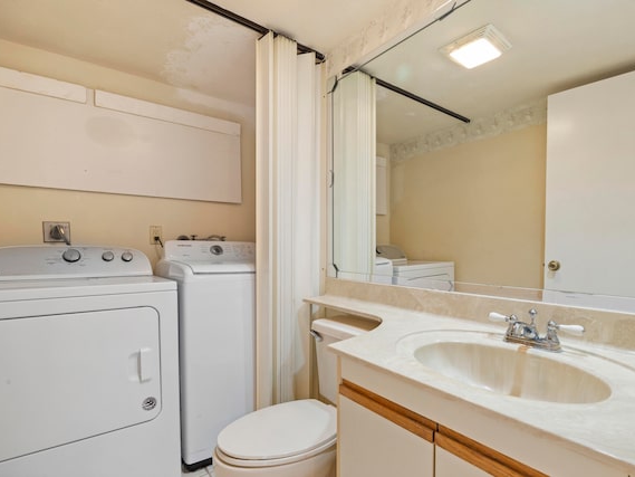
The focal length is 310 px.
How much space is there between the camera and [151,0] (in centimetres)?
142

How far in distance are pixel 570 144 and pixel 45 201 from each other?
260 centimetres

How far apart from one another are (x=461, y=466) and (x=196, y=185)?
2.22 m

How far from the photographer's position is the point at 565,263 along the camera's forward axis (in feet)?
3.52

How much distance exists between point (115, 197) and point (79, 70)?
2.50 feet

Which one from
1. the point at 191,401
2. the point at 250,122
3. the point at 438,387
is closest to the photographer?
the point at 438,387

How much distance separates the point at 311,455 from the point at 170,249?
143 cm

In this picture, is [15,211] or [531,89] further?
[15,211]

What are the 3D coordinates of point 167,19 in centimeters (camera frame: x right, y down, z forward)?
(-72, -106, 155)

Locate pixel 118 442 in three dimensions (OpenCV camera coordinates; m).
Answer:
(-0.87, 0.90, 1.42)

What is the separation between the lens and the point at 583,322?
2.96ft

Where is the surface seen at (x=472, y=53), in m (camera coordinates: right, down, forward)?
(0.68, -0.81, 1.32)

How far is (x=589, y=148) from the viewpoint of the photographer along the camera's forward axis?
1038 millimetres

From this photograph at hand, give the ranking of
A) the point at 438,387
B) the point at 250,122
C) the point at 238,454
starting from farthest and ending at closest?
the point at 250,122, the point at 238,454, the point at 438,387

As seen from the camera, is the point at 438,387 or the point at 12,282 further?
the point at 12,282

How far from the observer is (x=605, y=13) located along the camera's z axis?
0.98 meters

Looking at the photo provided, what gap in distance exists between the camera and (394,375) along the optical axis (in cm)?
74

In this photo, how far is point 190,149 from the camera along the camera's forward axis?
2.27 metres

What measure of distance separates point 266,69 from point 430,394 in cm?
162

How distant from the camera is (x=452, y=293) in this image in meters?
1.23

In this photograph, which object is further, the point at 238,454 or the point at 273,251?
the point at 273,251

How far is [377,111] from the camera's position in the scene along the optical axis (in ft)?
5.59

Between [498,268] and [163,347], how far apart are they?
1547 millimetres
